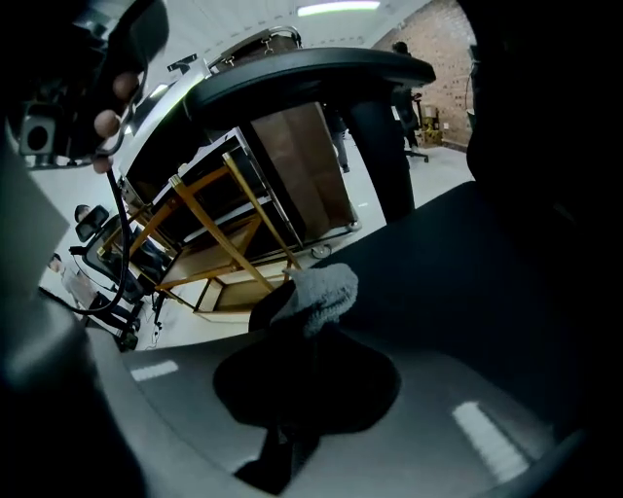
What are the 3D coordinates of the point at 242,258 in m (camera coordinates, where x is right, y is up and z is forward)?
(-0.187, -0.028, 0.372)

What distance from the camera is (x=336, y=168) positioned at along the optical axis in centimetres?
55.3

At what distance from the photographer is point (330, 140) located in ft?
1.570

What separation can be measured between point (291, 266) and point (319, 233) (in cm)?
22.1

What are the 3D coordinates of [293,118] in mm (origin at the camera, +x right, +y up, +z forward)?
(-67, 457, 418)

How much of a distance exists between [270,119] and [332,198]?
411 mm

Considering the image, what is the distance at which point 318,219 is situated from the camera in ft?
2.333

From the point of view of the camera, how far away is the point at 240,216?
63.8 centimetres

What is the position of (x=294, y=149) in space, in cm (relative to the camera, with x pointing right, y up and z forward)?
(-6.8, 37.1, 49.2)

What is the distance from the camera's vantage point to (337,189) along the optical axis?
0.616 metres

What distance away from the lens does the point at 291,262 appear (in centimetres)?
72.6

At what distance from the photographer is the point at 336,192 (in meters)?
0.628

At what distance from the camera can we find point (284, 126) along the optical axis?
43.4cm

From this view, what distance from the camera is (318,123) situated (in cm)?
43.5
